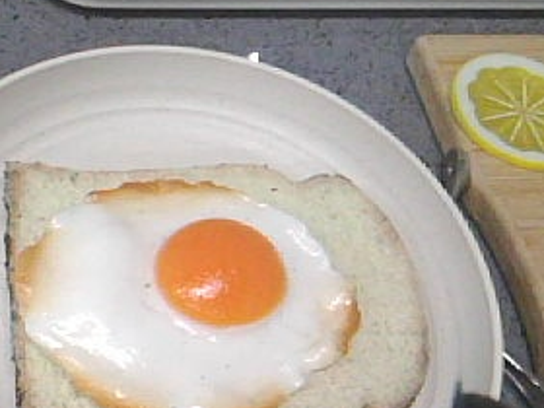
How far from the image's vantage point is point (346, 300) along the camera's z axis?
12.19 inches

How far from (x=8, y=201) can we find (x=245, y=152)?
3.76 inches

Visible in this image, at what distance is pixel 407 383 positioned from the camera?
304 mm

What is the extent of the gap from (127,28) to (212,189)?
10.7 centimetres

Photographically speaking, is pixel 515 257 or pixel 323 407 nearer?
pixel 323 407

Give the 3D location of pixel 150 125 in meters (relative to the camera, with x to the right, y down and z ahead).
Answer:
(-0.046, -0.030, 0.356)

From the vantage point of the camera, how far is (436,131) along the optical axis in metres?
0.395

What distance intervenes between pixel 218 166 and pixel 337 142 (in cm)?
5.0

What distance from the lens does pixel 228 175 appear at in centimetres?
33.2

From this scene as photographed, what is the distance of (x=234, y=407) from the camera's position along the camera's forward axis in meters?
0.279

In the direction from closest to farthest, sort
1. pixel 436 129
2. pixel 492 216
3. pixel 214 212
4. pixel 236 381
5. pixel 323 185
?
pixel 236 381
pixel 214 212
pixel 323 185
pixel 492 216
pixel 436 129

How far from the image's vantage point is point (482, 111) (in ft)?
1.264

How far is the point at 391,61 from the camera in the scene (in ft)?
1.383

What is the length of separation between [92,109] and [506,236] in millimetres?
158

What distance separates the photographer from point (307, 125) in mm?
361

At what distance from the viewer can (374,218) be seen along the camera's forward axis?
0.337 metres

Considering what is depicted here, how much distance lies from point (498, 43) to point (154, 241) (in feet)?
0.640

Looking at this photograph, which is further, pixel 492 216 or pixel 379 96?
pixel 379 96

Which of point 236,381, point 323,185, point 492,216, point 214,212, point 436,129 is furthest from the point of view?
point 436,129

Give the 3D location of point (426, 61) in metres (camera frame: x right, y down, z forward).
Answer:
(0.063, -0.059, 0.405)

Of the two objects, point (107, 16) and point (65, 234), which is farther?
point (107, 16)

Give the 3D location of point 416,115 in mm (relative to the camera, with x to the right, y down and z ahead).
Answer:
(60, -37, 405)
